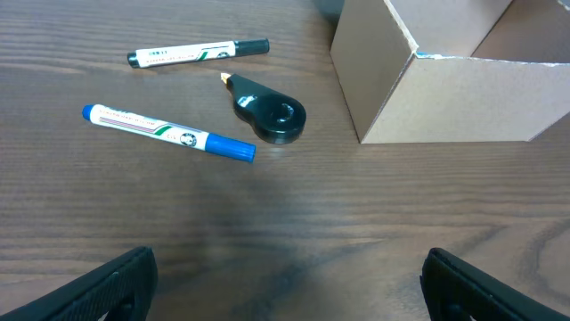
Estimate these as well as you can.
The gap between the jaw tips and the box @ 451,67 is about 0.18 m.
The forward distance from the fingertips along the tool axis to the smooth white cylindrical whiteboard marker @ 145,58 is 0.21 m.
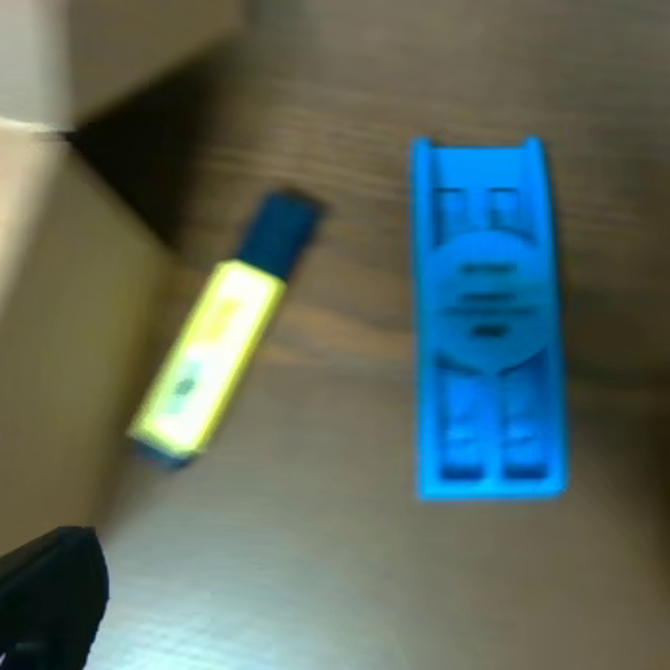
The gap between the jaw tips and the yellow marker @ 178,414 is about 0.17 m.
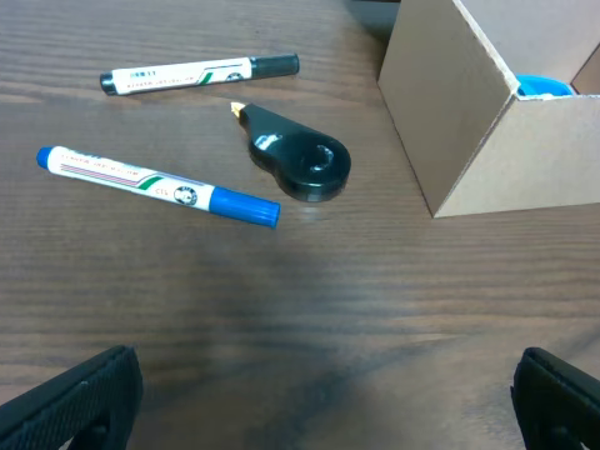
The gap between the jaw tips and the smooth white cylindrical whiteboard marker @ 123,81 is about 0.25 m.
